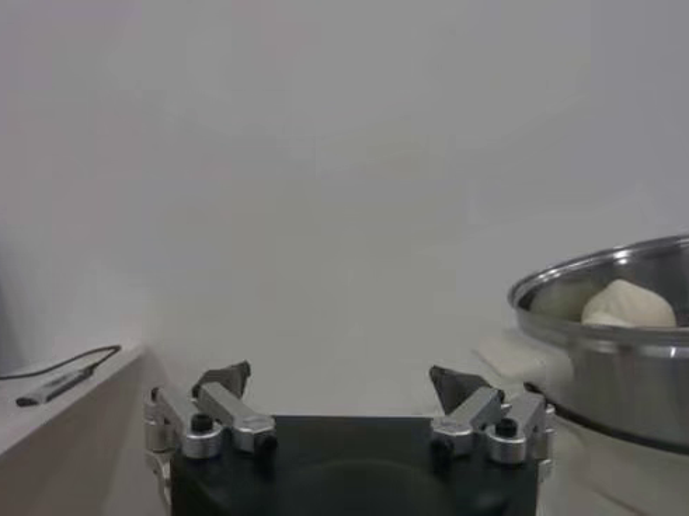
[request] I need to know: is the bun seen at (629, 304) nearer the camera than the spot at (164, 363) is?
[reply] yes
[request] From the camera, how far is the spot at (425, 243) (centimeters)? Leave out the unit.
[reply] 67.4
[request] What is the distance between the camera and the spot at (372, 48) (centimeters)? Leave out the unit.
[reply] 64.9
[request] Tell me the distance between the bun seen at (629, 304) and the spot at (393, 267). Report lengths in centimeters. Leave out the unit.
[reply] 31.3
